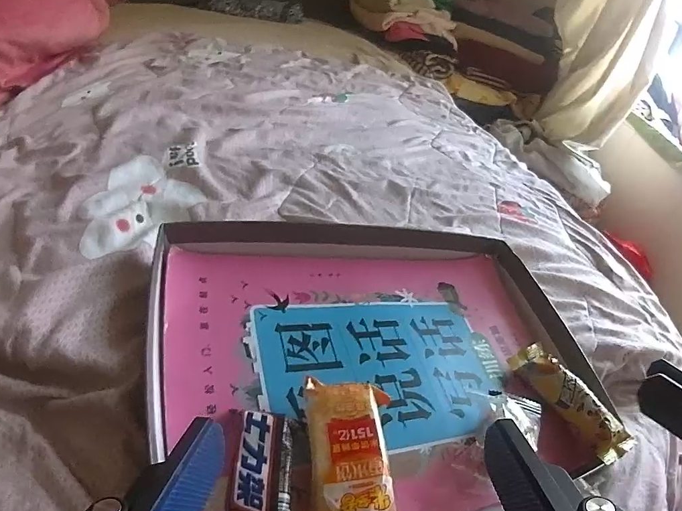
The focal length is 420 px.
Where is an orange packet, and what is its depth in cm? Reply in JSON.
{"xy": [353, 500], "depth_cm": 17.5}
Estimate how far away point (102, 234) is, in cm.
25.6
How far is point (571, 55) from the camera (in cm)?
138.0
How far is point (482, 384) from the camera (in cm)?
28.2
